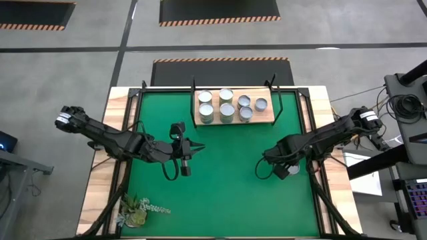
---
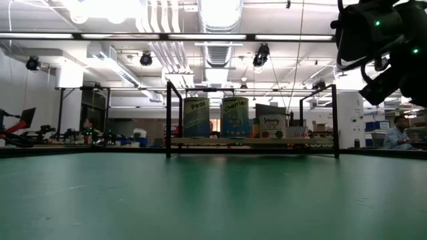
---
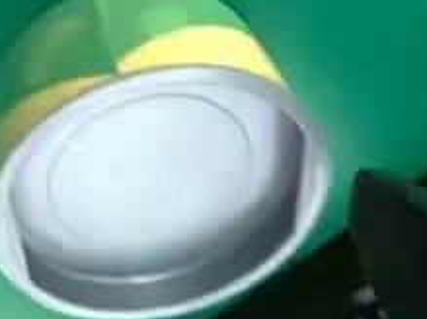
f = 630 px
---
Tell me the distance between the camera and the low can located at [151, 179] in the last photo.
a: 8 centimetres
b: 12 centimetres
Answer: b
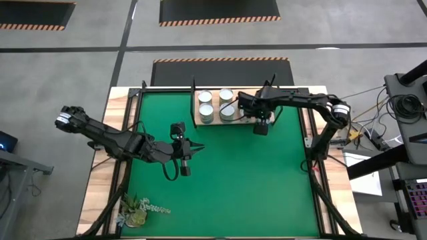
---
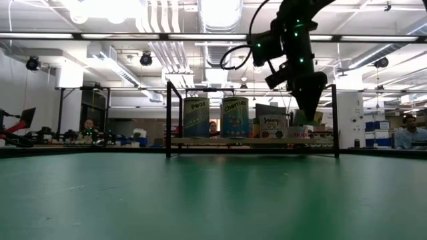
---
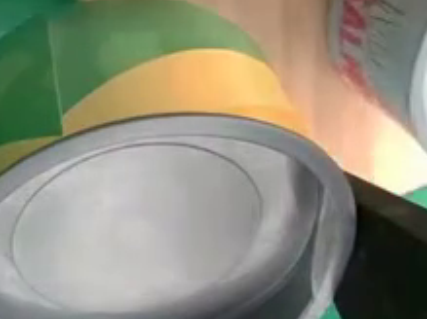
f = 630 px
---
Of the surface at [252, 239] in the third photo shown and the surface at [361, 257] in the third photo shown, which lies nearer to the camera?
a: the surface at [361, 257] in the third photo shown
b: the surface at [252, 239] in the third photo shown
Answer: a
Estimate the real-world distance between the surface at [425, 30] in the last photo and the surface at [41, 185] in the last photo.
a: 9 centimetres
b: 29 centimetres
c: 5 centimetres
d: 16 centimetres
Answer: a
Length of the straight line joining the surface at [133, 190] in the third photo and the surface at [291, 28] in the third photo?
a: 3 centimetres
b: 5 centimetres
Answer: b
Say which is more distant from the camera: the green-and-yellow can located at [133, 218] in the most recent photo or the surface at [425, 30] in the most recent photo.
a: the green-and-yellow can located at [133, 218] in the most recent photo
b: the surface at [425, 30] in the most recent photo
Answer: b
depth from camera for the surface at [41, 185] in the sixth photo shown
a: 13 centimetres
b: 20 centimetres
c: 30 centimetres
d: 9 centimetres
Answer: d
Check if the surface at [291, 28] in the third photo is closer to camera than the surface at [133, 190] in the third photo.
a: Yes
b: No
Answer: b
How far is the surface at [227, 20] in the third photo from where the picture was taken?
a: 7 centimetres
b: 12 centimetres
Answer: b
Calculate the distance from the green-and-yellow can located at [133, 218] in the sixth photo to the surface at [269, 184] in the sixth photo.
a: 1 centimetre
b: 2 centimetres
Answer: b
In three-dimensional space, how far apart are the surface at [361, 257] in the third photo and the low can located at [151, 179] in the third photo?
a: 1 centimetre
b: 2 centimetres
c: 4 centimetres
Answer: c
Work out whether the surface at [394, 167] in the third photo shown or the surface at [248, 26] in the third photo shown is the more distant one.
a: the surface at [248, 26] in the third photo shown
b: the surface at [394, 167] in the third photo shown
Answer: b
